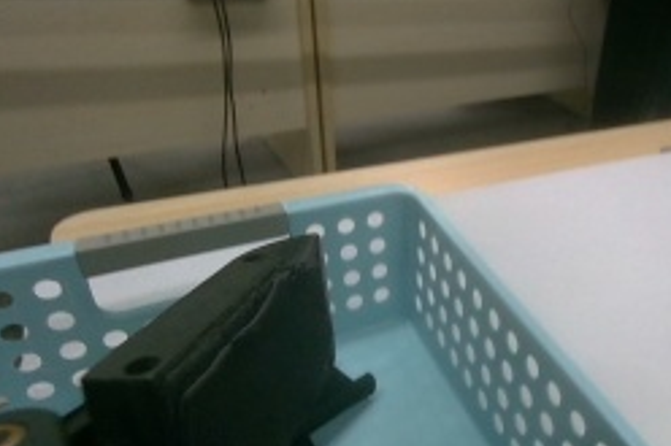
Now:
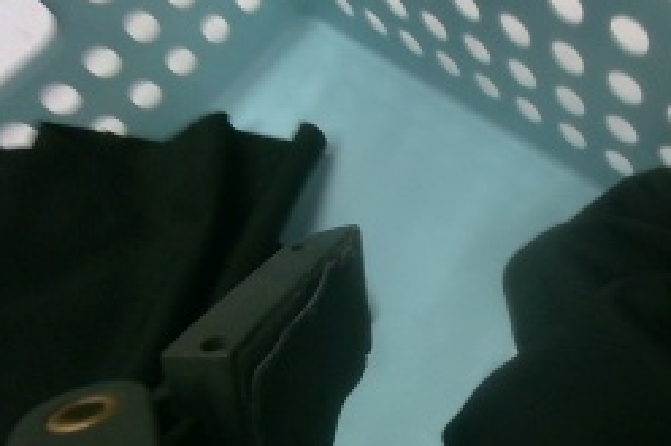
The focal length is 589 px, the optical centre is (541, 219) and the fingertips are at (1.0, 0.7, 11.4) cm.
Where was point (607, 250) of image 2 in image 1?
out of view
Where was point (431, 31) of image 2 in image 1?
[467, 356]
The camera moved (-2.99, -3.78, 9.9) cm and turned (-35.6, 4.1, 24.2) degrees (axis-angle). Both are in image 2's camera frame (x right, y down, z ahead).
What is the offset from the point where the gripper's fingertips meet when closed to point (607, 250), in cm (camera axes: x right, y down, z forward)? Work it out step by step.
Match in image 1: out of view, so can't triangulate
Estimated depth ≈ 11.6 cm
Right of the camera = (x − centre x) × depth ÷ focal length = (607 − 541) × 11.6 ÷ 589 = 1.3 cm
Down from the camera = (y − centre y) × depth ÷ focal length = (250 − 219) × 11.6 ÷ 589 = 0.6 cm
Offset = (right, down, depth) − fingertips = (1.3, 0.6, 11.6) − (1.0, 0.7, 11.4) = (0.3, -0.1, 0.2) cm
Would closing now pinch that exact spot? yes
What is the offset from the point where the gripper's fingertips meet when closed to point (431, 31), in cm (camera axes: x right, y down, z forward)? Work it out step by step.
Match in image 1: (467, 356)
Lens distortion: small
Without the rotation = (467, 356) rotated by (35.6, -4.1, -24.2) degrees = (405, 16)
Shift in x = 405 − 431 = -26 px
Pixels from centre = 405 − 541 = -136 px
Depth = (focal length × move right − pixels from centre × move ahead) ÷ shift = (589 × (-2.99) − (-136) × 9.9) ÷ (-26) = (-1761.11 − (-1346.4)) ÷ (-26) = -414.71 ÷ (-26) = 16.0 cm
Right of the camera = (x − centre x) × depth ÷ focal length = (431 − 541) × 16.0 ÷ 589 = -3.0 cm
Down from the camera = (y − centre y) × depth ÷ focal length = (31 − 219) × 16.0 ÷ 589 = -5.1 cm
Offset = (right, down, depth) − fingertips = (-3.0, -5.1, 16.0) − (1.0, 0.7, 11.4) = (-4.0, -5.8, 4.6) cm
Would closing now pinch that exact spot? no
